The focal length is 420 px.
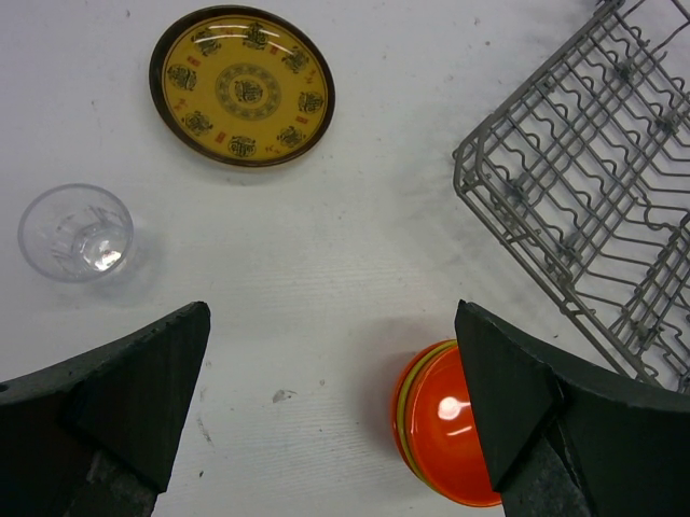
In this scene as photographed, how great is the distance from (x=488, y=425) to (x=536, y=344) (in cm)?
2.8

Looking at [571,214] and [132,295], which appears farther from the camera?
[571,214]

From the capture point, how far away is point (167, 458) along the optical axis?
0.382 ft

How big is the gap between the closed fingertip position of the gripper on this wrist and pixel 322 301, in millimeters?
214

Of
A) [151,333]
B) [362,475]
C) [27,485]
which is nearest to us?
[27,485]

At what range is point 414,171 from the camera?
0.409 metres

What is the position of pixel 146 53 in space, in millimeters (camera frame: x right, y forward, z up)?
(-179, 361, 181)

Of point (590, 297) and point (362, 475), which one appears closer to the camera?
point (362, 475)

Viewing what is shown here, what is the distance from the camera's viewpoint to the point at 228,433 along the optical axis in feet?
1.062

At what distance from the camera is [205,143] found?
1.103ft

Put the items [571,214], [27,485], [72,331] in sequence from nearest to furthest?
[27,485], [72,331], [571,214]

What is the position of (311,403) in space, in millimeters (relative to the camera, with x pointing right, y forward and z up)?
(-33, 344, -116)

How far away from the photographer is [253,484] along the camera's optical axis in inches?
12.67

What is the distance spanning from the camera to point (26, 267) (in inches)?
12.15

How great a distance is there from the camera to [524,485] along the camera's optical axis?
92 mm

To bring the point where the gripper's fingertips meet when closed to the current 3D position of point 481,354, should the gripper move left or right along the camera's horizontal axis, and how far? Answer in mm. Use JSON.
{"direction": "right", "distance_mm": 46}

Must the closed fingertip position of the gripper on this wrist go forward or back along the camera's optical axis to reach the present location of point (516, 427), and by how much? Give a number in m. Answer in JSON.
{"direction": "back", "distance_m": 0.052}

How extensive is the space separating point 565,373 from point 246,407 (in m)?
0.292

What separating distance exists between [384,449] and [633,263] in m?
0.339

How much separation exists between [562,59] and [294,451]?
494mm

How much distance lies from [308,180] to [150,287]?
16.0cm

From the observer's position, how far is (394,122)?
1.355 ft

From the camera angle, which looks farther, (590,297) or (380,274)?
(590,297)

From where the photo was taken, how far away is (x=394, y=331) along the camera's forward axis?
374 mm

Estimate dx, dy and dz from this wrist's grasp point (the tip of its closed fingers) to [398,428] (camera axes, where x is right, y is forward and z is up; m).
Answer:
(0.041, 0.150, -0.094)

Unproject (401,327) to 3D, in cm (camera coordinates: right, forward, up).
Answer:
(4.4, 37.6, -5.9)

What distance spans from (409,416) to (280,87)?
29.2 centimetres
